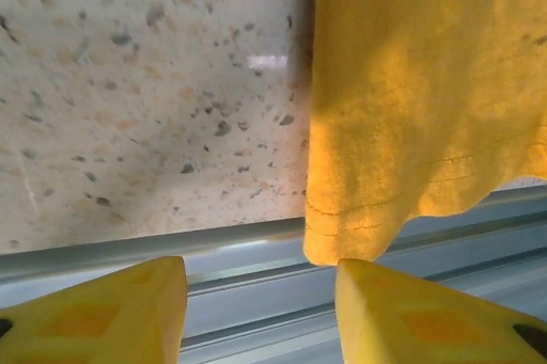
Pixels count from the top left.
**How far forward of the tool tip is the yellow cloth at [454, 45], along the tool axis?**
37 mm

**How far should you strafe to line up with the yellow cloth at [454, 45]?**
right 49 mm

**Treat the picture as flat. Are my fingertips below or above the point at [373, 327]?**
above

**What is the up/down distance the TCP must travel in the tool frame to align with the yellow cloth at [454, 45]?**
up 44 mm

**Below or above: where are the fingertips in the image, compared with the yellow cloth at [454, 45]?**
below

